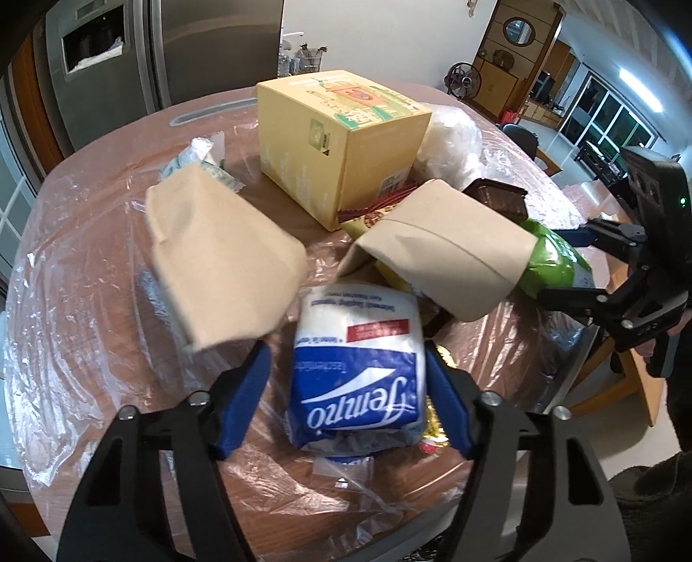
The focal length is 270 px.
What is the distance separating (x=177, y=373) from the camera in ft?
0.349

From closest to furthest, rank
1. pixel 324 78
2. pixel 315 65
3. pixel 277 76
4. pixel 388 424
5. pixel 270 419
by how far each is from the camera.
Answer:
pixel 388 424
pixel 270 419
pixel 324 78
pixel 277 76
pixel 315 65

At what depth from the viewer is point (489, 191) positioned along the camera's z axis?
0.471 feet

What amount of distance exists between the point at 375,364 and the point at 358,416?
0.065 ft

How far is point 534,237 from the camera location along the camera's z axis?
0.298 feet

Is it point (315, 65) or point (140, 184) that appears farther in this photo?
point (315, 65)

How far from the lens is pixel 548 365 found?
14.1 centimetres

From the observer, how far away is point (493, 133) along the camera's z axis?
33.4cm

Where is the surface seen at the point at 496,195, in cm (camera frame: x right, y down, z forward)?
(9.9, -5.6, 14.4)

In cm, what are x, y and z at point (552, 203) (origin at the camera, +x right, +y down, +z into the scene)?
(28.1, -10.7, 26.2)

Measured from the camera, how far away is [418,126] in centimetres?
13.9

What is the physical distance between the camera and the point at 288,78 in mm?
131

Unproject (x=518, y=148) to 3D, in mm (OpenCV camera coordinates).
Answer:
(295, -227, 333)

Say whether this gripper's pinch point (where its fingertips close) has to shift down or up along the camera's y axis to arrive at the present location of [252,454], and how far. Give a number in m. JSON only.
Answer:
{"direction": "down", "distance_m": 0.042}

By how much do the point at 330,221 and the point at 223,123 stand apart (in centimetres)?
18.1

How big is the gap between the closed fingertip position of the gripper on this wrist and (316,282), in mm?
40

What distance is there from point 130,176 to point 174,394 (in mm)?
196

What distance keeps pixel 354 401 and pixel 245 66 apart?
1086 millimetres

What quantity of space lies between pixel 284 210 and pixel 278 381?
107 millimetres

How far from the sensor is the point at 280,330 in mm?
128

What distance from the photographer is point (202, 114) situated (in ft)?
0.743

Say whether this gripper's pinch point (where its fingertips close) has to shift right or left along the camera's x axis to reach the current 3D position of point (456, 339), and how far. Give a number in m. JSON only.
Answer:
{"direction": "right", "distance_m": 0.066}

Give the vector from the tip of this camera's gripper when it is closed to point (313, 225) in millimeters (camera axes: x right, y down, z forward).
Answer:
(-19, -71, 34)

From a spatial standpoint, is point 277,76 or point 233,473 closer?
point 233,473

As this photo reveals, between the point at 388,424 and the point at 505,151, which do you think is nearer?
the point at 388,424

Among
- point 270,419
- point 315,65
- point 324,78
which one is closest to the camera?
point 270,419
